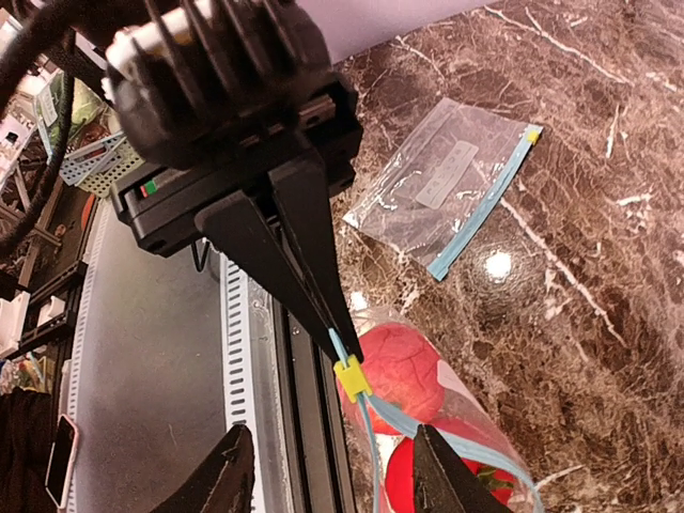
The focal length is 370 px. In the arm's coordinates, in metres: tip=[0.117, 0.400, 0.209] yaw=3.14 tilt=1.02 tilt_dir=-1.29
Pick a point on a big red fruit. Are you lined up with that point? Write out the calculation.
Big red fruit: at (400, 358)
Going straight down, the gripper lands at: (440, 439)
Error right in the image ≈ 0.001 m
Error up in the image ≈ 0.042 m
Image right, in the arm's axes = (cos(yaw), sin(yaw)) = (cos(3.14), sin(3.14)) = (-1.000, 0.002)
Image up, in the arm's axes = (-sin(yaw), cos(yaw)) = (-0.002, -1.000)
Move = error right * image right + error up * image up = 0.001 * (-1.000, 0.002) + 0.042 * (-0.002, -1.000) = (-0.001, -0.042) m
Goal = tip + move = (0.117, 0.400) + (-0.001, -0.042) = (0.116, 0.358) m
Distance to move = sqrt((-0.001)^2 + (-0.042)^2) = 0.042 m
Lined up (within 0.02 m)? 0.042 >= 0.02, so no
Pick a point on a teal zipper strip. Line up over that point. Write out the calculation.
Teal zipper strip: at (462, 239)
Going straight down, the gripper lands at: (440, 439)
Error right in the image ≈ 0.040 m
Error up in the image ≈ 0.169 m
Image right, in the arm's axes = (cos(yaw), sin(yaw)) = (cos(3.14), sin(3.14)) = (-1.000, 0.002)
Image up, in the arm's axes = (-sin(yaw), cos(yaw)) = (-0.002, -1.000)
Move = error right * image right + error up * image up = 0.040 * (-1.000, 0.002) + 0.169 * (-0.002, -1.000) = (-0.040, -0.169) m
Goal = tip + move = (0.117, 0.400) + (-0.040, -0.169) = (0.077, 0.231) m
Distance to move = sqrt((-0.040)^2 + (-0.169)^2) = 0.174 m
Already lined up (within 0.02 m)? 0.174 >= 0.02, so no
